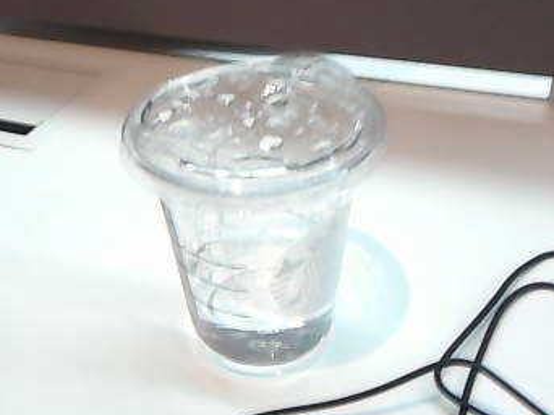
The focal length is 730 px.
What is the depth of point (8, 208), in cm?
41.7
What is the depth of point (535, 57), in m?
0.450
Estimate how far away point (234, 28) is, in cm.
52.6
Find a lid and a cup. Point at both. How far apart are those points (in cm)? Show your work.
Lid: at (282, 124), depth ~ 26.3 cm
Cup: at (250, 151), depth ~ 25.3 cm
Difference across the image ~ 1.6 cm
Depth difference = 26.3 - 25.3 = 1.0 cm
Distance = sqrt(difference across the image**2 + depth difference**2) = sqrt(1.6**2 + 1.0**2) = 1.9 cm
